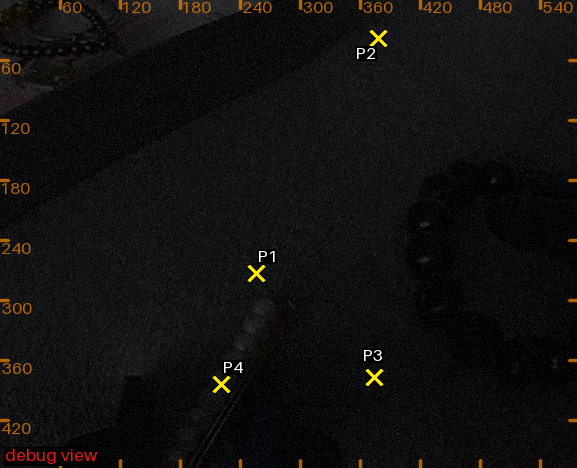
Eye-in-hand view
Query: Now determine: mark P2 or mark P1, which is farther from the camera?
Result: mark P2
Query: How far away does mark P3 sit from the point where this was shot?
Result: 0.125 meters
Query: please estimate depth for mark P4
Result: 0.114 meters
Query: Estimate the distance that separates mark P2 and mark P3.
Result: 0.182 meters
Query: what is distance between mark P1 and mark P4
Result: 0.035 meters
